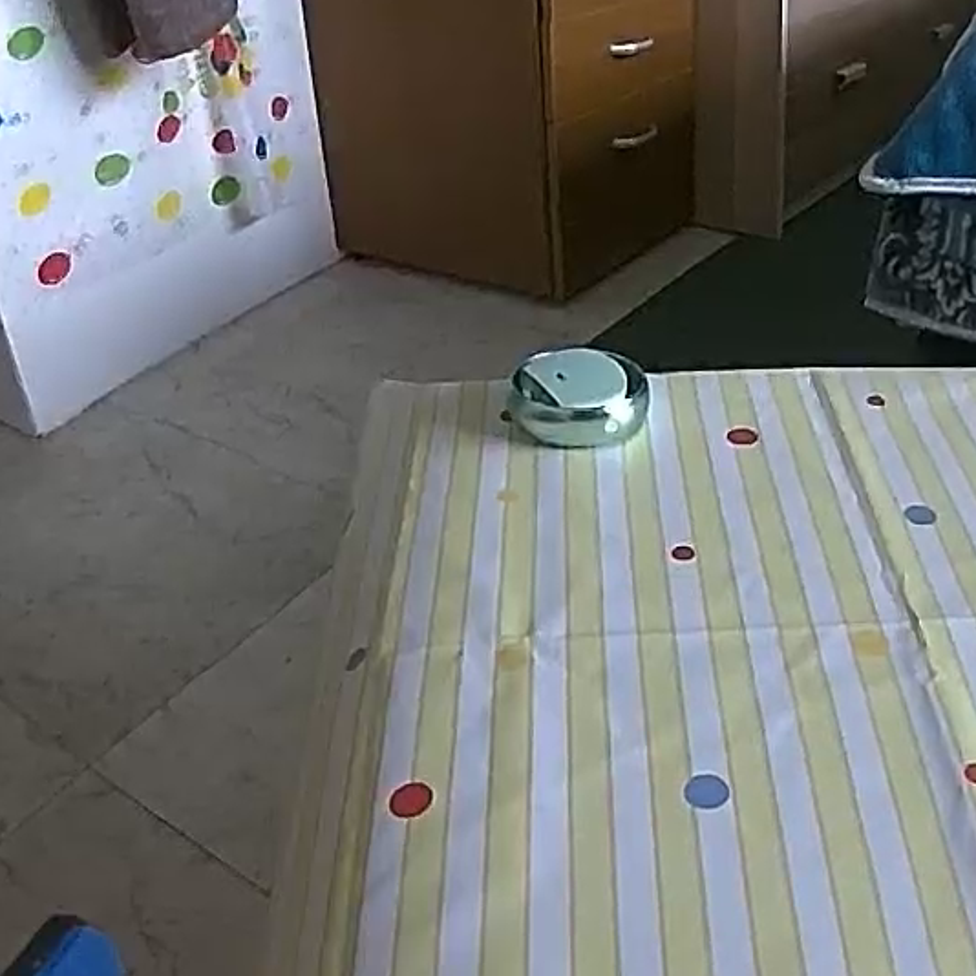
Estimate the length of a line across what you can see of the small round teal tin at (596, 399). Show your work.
Real span: about 7.0 cm
Endpoints: (507, 399), (649, 399)
Span in the image = 649 - 507 = 142 px
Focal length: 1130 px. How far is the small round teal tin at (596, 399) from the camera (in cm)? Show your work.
Depth = focal length * real span / span in the image = 1130 * 7.0 / 142 = 55.7 cm
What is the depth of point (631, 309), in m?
1.61
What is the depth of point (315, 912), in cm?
35.7
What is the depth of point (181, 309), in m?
1.56
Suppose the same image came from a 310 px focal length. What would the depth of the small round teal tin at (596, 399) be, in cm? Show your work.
Depth = focal length * real span / span in the image = 310 * 7.0 / 142 = 15.3 cm
